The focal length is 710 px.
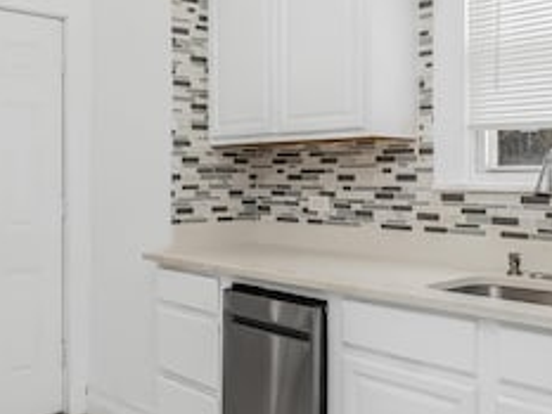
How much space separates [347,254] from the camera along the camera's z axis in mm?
3102

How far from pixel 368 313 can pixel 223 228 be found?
1.36m

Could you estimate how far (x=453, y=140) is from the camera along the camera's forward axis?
2.74m

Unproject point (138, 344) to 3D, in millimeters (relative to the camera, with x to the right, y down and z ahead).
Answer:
(-656, 640, 3346)

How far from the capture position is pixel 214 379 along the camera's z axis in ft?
9.10

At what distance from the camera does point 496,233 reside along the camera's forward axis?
8.59 ft

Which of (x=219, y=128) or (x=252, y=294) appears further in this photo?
(x=219, y=128)

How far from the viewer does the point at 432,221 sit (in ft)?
9.25

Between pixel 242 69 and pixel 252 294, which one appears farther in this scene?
pixel 242 69

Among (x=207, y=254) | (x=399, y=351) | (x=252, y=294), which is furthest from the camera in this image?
(x=207, y=254)

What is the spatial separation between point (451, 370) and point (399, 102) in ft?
3.71

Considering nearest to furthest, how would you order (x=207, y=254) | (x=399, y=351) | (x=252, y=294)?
(x=399, y=351), (x=252, y=294), (x=207, y=254)

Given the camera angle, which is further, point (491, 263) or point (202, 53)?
point (202, 53)

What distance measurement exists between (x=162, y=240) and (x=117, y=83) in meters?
0.84

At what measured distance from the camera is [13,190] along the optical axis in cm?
338

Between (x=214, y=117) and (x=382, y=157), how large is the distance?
0.81 metres

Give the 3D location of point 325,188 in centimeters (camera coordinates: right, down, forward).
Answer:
(21, -9, 325)

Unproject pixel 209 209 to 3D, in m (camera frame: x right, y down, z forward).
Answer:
(-0.33, 0.01, 3.37)

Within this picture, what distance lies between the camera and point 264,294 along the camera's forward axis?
253cm

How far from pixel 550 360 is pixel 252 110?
1.68 metres

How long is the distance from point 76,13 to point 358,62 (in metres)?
1.65

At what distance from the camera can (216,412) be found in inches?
109

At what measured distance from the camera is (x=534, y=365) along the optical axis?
183cm
